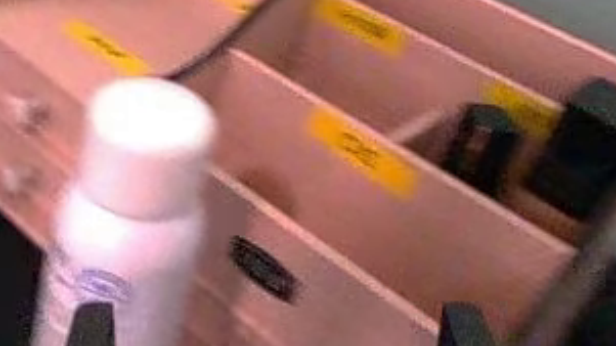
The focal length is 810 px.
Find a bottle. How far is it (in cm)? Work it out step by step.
Position in the image: (129, 224)
Edges: (46, 272), (185, 304)
Apparent size = √((185 − 46)² + (304 − 272)²) = 143 px
True size ≈ 4.1 cm
Distance = focal length × true size ÷ apparent size = 810 × 4.1 ÷ 143 = 23.2 cm
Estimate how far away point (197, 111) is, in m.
0.22
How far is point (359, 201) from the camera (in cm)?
32.6
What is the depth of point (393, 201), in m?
0.31
